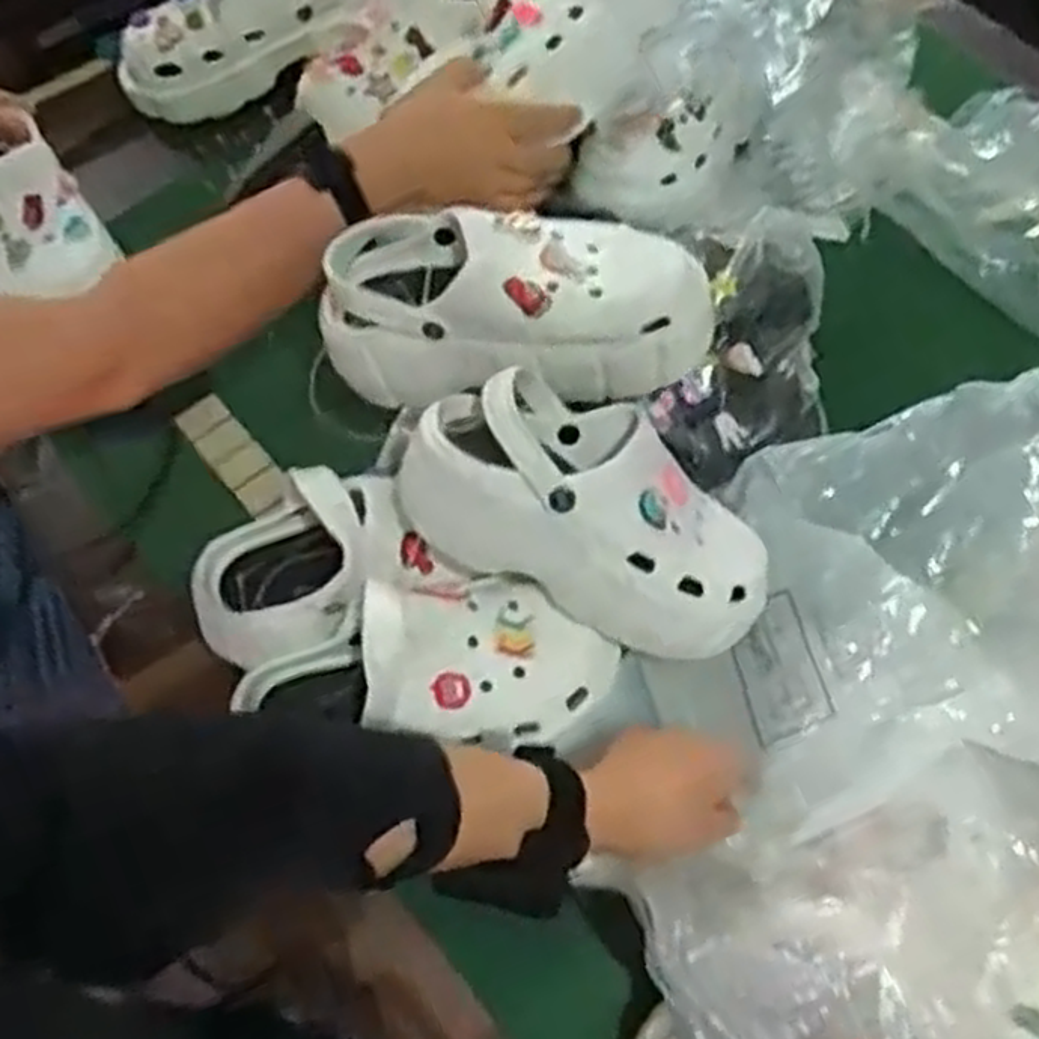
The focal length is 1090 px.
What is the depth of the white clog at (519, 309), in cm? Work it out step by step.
Edge pixels: (319, 316), (716, 307)
Physical size ≈ 26.3 cm
Size in the image = sqrt((716 - 319)^2 + (316 - 307)^2) = 397 px
Depth = focal length * physical size / size in the image = 1090 * 26.3 / 397 = 72.2 cm
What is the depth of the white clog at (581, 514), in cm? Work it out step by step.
Edge pixels: (410, 432), (766, 606)
Physical size ≈ 25.2 cm
Size in the image = sqrt((766 - 410)^2 + (606 - 432)^2) = 396 px
Depth = focal length * physical size / size in the image = 1090 * 25.2 / 396 = 69.4 cm
